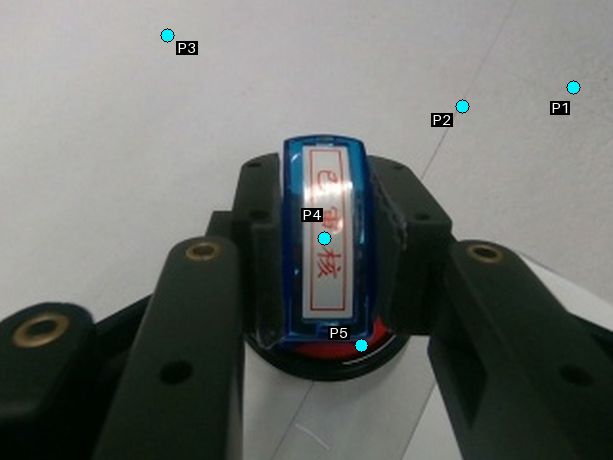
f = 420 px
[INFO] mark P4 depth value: 9.4 centimeters
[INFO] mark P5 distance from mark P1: 17.3 centimeters
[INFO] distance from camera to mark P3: 19.5 centimeters
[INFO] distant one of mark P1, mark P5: mark P1
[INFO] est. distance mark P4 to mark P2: 13.6 centimeters
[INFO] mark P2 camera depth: 19.6 centimeters
